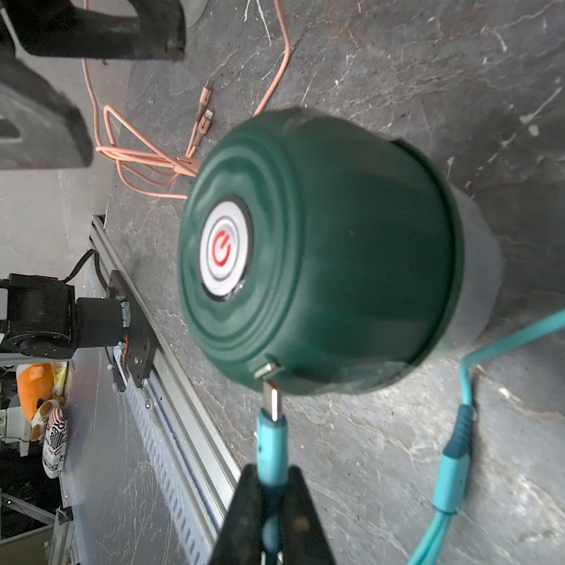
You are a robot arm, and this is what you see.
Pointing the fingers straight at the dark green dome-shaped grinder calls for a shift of one centimetre to the right and six centimetres up.
